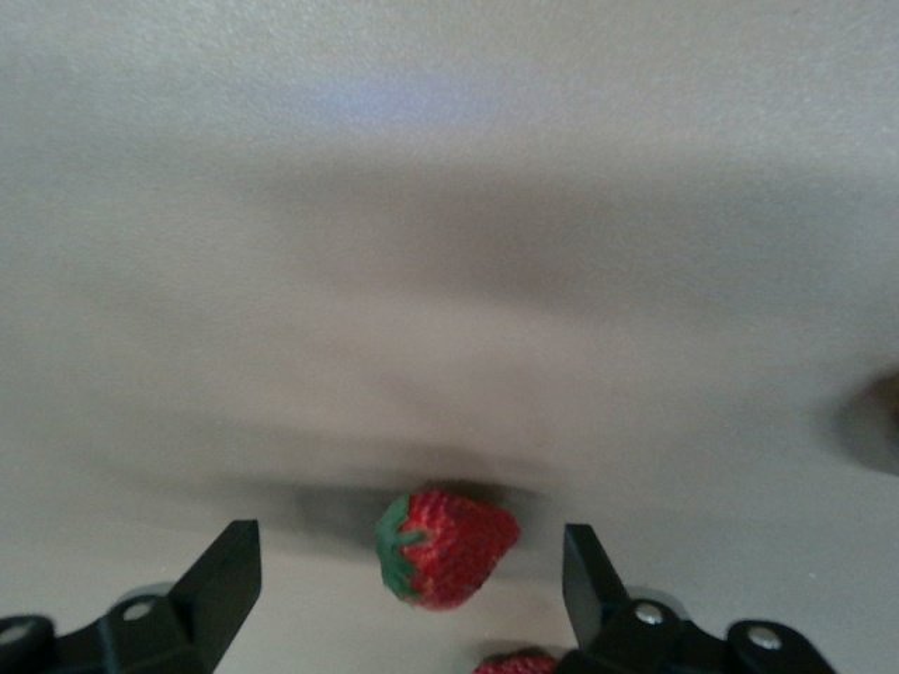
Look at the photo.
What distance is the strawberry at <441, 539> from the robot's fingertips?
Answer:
0.9 in
